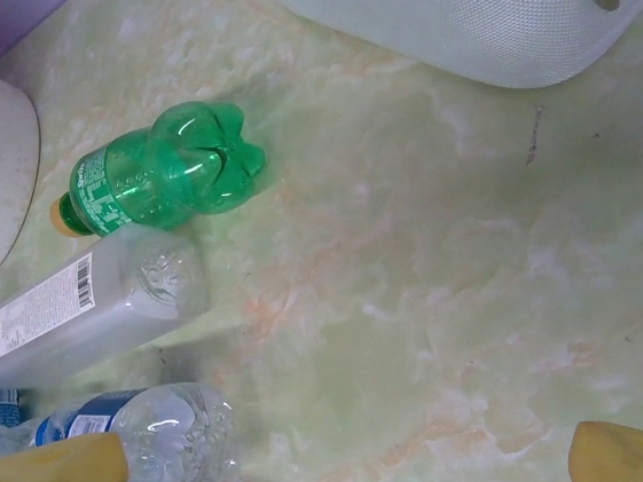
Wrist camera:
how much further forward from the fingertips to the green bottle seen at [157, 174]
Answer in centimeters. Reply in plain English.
Measured along the approach axis, the fingertips are short of the green bottle seen at [157, 174] by 16.7 cm.
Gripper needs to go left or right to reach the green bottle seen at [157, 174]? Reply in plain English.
The green bottle seen at [157, 174] lies to the gripper's left.
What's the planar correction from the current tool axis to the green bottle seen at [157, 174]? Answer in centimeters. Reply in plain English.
Aligning the claw with the green bottle seen at [157, 174] in the gripper's frame takes 9.7 cm left and 2.2 cm up.
